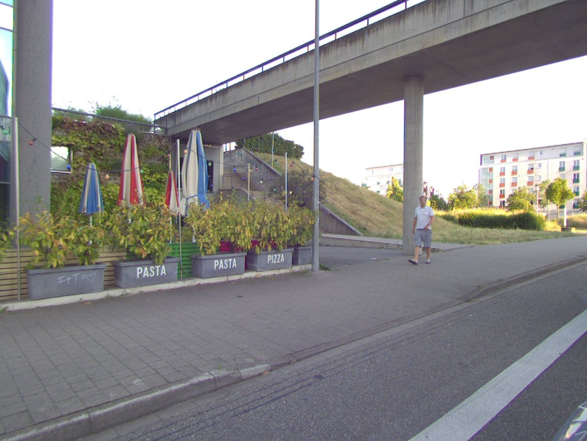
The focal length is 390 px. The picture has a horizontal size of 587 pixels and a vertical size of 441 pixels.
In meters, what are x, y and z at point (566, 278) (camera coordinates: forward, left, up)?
(8.92, -6.04, -1.23)

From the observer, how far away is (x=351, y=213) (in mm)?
22708

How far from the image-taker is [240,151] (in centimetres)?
2762

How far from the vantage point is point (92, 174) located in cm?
1525

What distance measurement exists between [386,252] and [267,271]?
5.88 m

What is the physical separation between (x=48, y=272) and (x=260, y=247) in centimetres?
383

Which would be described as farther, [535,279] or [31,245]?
[535,279]

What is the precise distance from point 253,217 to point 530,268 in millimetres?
6718

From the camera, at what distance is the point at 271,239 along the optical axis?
911cm

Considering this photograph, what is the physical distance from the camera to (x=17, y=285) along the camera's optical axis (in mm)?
5558

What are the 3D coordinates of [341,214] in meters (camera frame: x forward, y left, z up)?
(21.90, -2.69, 0.32)

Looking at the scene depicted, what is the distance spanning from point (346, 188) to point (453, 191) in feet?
161

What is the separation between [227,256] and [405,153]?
7546 millimetres

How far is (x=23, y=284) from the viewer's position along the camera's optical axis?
5.67 meters

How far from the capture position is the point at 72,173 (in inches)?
708

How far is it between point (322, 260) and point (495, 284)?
4.40 metres

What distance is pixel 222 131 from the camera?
67.6 ft

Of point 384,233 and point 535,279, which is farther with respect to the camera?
point 384,233

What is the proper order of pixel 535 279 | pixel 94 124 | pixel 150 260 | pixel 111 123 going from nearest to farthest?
pixel 150 260, pixel 535 279, pixel 94 124, pixel 111 123

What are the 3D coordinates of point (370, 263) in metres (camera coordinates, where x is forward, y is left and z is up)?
(10.20, -1.97, -1.06)

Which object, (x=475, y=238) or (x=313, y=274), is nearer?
(x=313, y=274)

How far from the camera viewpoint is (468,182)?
72.4 m

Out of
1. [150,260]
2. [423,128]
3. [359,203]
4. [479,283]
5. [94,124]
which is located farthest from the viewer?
[359,203]
